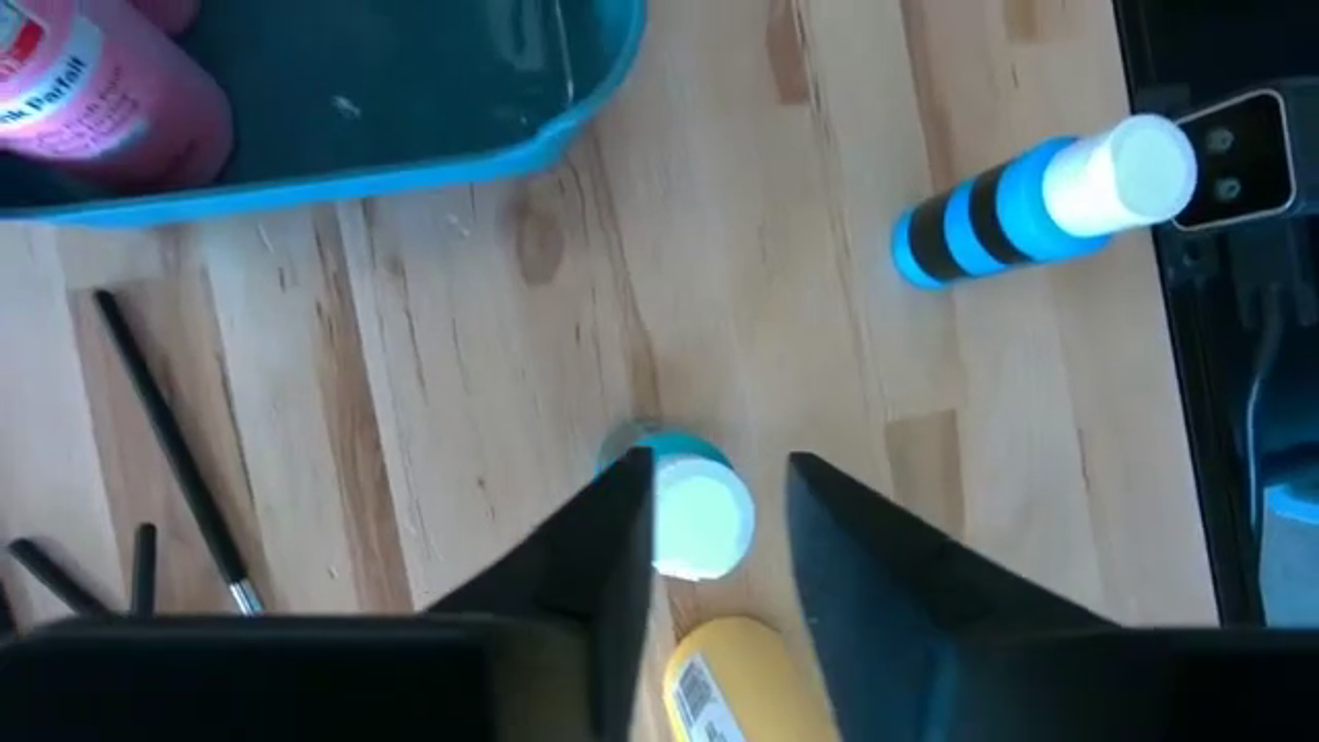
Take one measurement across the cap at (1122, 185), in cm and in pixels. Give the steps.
Actual span ≈ 2.5 cm
Edge pixels: (1100, 135), (1141, 225)
Apparent span = √((1141 − 1100)² + (225 − 135)²) = 99 px
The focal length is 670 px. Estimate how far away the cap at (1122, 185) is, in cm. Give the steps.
Distance from the camera = focal length × actual span ÷ apparent span = 670 × 2.5 ÷ 99 = 16.9 cm
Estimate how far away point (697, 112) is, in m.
0.248
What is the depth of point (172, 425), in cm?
21.9
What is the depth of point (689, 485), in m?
0.146
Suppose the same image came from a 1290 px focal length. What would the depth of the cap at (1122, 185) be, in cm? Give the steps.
Distance from the camera = focal length × actual span ÷ apparent span = 1290 × 2.5 ÷ 99 = 32.6 cm
